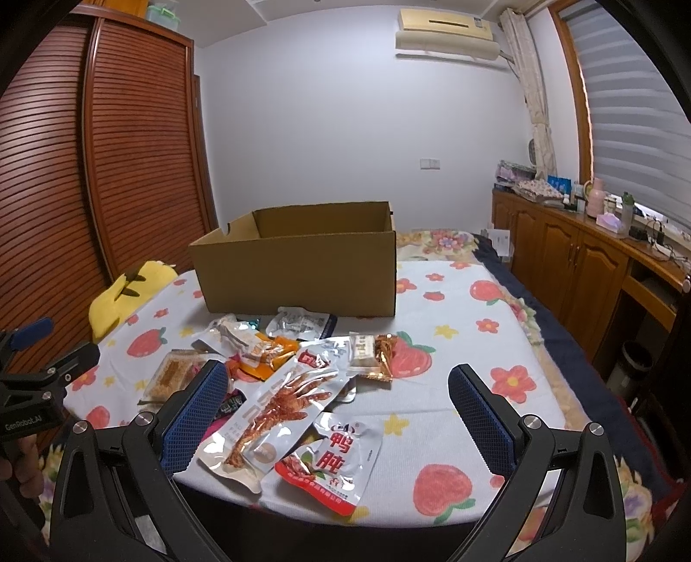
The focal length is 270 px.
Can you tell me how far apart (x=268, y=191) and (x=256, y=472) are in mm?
2294

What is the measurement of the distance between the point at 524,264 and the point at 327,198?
1.647 meters

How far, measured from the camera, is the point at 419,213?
84.37 inches

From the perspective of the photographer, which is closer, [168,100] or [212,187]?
[168,100]

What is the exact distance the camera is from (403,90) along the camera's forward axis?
1.661 m

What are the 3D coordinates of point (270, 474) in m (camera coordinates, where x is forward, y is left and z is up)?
(0.169, 0.055, -0.150)

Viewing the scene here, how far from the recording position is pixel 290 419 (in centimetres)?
20.8

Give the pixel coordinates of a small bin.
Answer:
(633, 359)

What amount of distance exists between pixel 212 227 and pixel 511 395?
1515mm

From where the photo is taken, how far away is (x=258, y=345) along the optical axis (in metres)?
0.297

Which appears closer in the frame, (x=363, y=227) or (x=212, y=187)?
(x=363, y=227)

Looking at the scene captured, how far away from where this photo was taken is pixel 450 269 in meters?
0.482

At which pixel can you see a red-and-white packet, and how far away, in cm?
(335, 461), 17.2 cm

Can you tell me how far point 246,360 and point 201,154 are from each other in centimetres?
136.4

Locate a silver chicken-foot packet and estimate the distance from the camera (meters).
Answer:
(281, 415), 0.211 meters

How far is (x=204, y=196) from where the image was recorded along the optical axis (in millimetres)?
1272

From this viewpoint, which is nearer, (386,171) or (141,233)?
(141,233)

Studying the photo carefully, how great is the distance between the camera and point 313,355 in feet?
0.911

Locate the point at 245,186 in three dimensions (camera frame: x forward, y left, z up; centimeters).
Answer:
(216.0, 82.9, 88.3)

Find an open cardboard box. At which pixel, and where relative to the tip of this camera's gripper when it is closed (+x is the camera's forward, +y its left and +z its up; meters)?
(298, 268), offset (0.216, 0.054, 0.059)

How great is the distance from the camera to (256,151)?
78.81 inches
